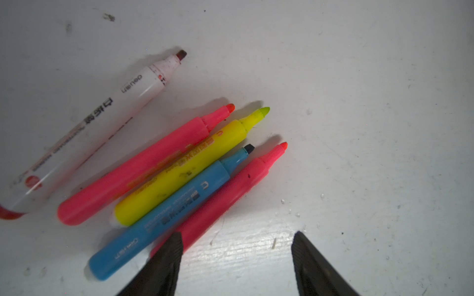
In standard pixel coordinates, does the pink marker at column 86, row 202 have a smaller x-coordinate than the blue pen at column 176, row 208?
Yes.
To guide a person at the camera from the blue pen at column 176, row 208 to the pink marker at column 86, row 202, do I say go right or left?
Left.
